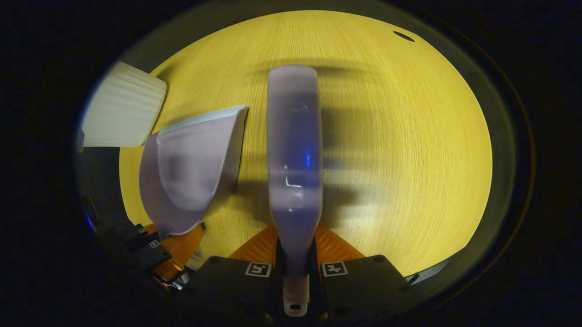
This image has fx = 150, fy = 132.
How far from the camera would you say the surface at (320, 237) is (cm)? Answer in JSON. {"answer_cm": 10.0}
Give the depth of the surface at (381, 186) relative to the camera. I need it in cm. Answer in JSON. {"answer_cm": 11.7}
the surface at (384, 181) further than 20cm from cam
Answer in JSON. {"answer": false}
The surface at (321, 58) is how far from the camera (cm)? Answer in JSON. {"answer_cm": 11.7}
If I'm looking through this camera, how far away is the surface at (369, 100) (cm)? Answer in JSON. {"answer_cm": 11.3}
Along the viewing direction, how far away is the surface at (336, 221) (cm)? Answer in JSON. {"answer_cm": 12.6}
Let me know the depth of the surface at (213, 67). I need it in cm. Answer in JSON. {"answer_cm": 14.5}
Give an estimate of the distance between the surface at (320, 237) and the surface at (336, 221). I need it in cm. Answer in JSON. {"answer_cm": 3.3}
